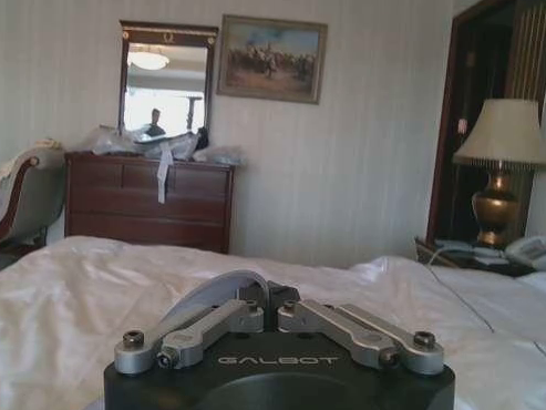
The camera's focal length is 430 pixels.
Question: Need depth of point (170,178) from the camera.
1) 2.95 m
2) 6.47 m
Answer: 1)

Question: Is point (456,282) more remote from the camera than point (456,30)?
1) Yes
2) No
Answer: 2)

Question: Length of the straight line joining point (202,164) and point (170,178)?
1) 0.24 m
2) 0.12 m
Answer: 1)

Question: What's the depth to point (202,164)?
1) 1.91 m
2) 2.95 m
3) 1.24 m
Answer: 2)

Question: need distance point (8,92) to point (494,48)
1) 2.07 m
2) 0.64 m
3) 1.15 m
4) 3.74 m
Answer: 4)

Question: Give me the depth of point (494,48).
1) 3.26 m
2) 1.61 m
Answer: 1)

Question: Estimate the real-world distance between point (456,282) and point (456,30).
1) 1.64 m
2) 2.67 m
Answer: 2)

Question: Depth of point (8,92) from the viewer?
1) 1.52 m
2) 0.71 m
3) 0.33 m
4) 3.27 m
Answer: 4)

